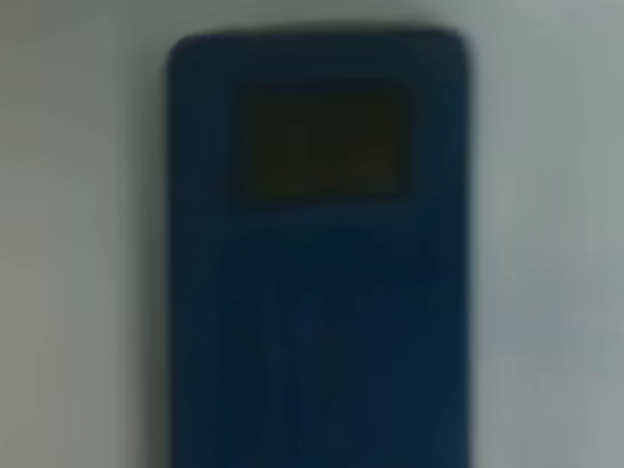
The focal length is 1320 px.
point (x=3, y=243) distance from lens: 24 cm
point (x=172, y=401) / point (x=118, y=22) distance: 7 cm
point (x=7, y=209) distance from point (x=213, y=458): 6 cm
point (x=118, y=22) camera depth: 23 cm
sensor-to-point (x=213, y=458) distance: 24 cm
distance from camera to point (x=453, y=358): 23 cm
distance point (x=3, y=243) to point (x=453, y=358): 8 cm
